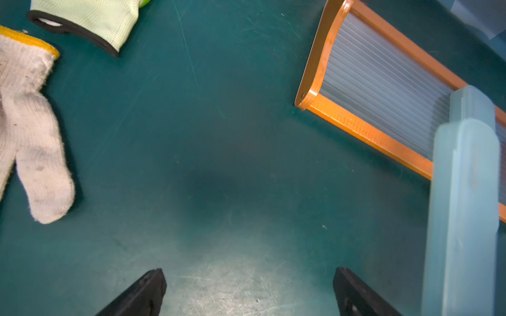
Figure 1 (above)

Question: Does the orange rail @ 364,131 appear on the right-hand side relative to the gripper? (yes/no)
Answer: yes

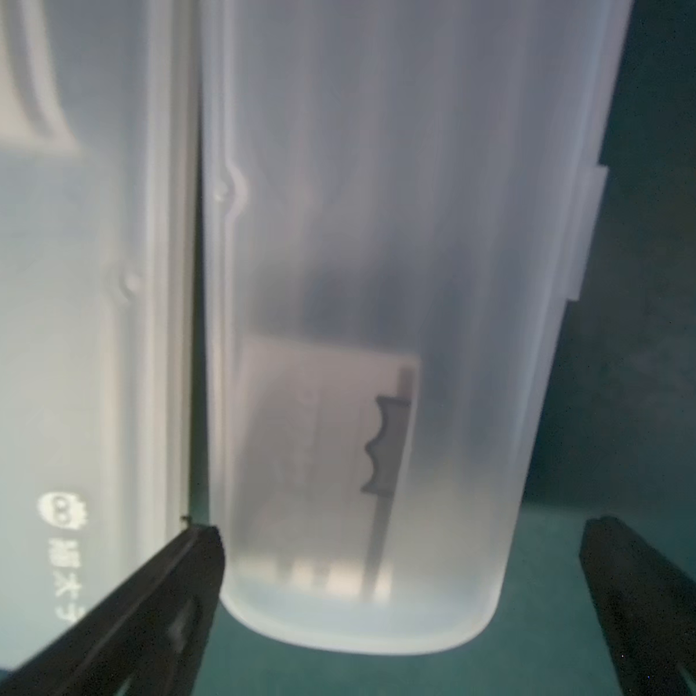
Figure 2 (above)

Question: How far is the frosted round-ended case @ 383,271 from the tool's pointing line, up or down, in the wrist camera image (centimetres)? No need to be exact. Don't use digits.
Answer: six centimetres up

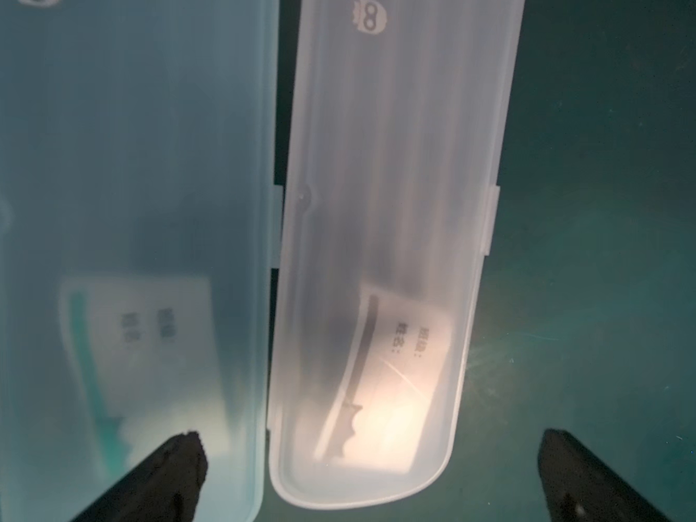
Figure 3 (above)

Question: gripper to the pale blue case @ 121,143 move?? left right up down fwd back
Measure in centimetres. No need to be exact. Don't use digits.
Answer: seven centimetres to the left, six centimetres up, three centimetres forward

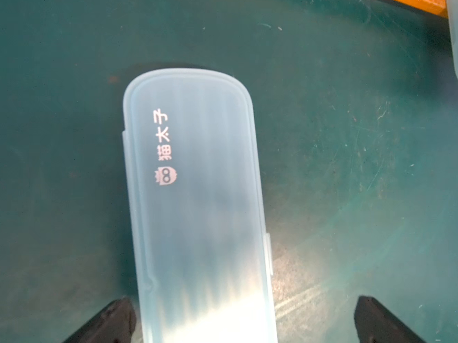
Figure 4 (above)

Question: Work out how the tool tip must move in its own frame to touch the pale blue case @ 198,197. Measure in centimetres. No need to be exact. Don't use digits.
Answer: three centimetres to the left, one centimetre up, five centimetres forward

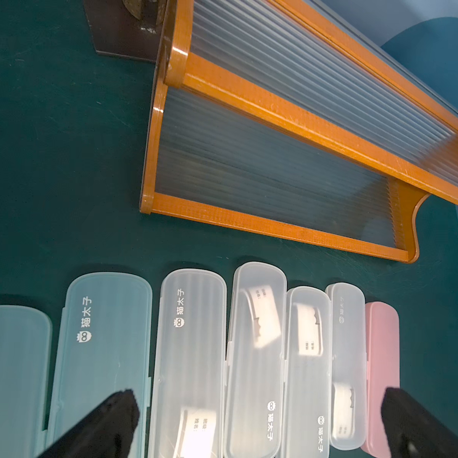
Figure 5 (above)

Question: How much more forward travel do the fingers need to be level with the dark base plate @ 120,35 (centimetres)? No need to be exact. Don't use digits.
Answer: thirty-two centimetres

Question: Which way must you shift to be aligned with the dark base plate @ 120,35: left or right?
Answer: left

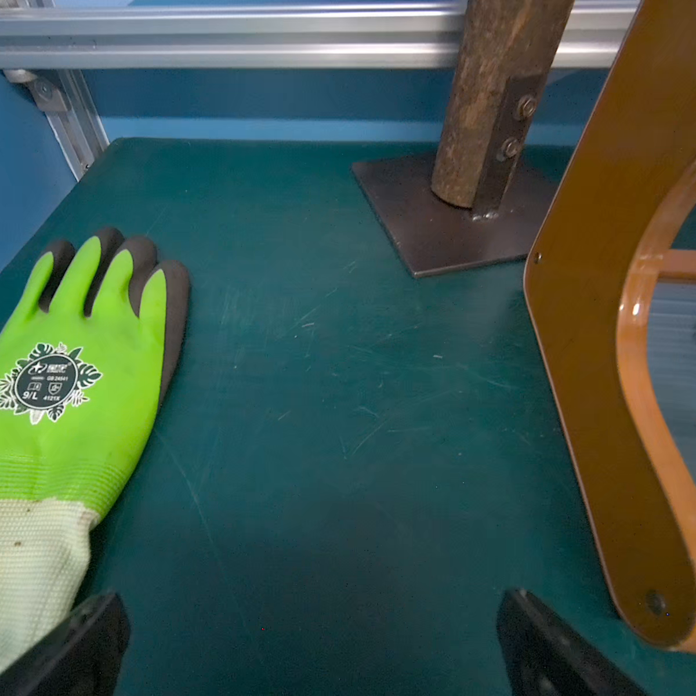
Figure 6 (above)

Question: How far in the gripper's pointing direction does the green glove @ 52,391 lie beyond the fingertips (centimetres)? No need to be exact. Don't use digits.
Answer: ten centimetres

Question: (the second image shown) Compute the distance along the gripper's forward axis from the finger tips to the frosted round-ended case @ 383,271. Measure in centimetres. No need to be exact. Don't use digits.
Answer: two centimetres

